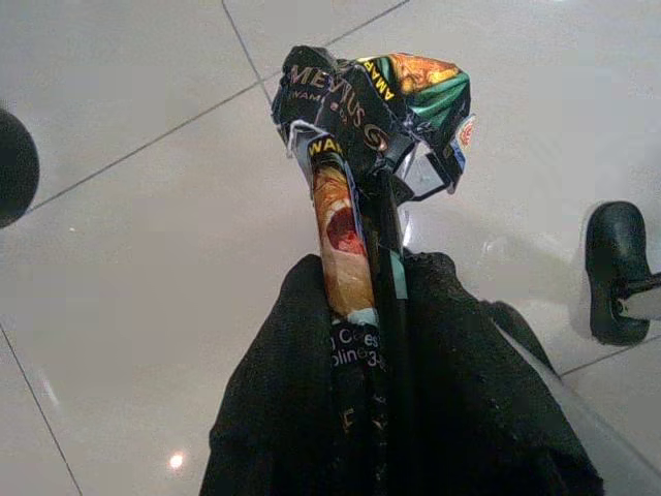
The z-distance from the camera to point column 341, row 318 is three inches.
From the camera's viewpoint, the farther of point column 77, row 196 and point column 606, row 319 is point column 77, row 196.
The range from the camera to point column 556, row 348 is twenty-two inches.
